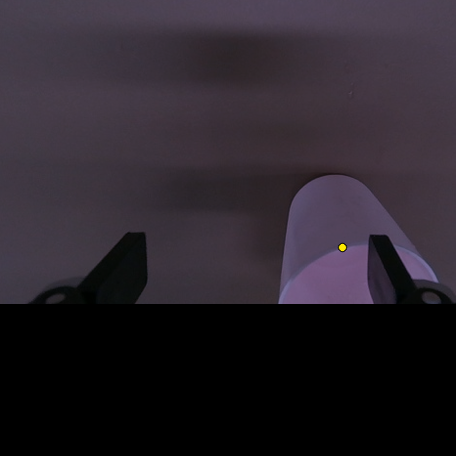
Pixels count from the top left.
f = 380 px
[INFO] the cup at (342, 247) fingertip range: 36 millimetres
